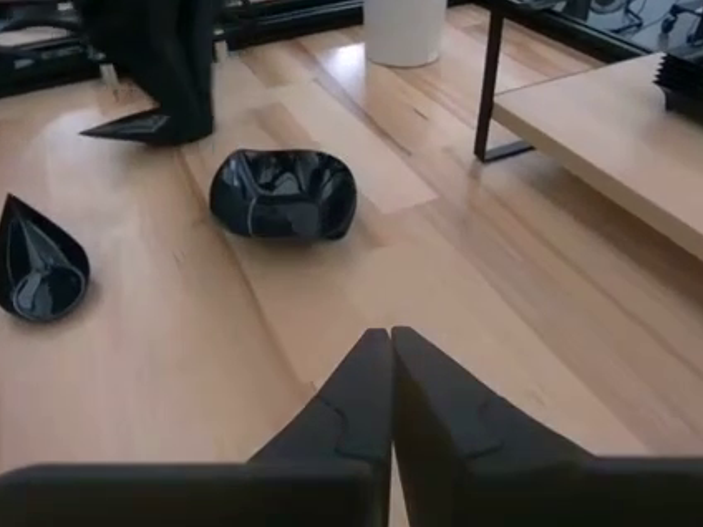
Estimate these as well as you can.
Operator: At what distance from the camera does point (549,332) appear? (Unit: millimetres) Answer in JSON.
Robot: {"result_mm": 265}
Operator: At what distance from the camera does point (551,125) appear? (Unit: millimetres) Answer in JSON.
Robot: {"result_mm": 323}
Operator: At what distance from the camera does point (435,171) appear? (Unit: millimetres) Answer in JSON.
Robot: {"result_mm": 372}
Operator: At what distance from the camera does point (556,62) appear? (Unit: millimetres) Answer in JSON.
Robot: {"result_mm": 500}
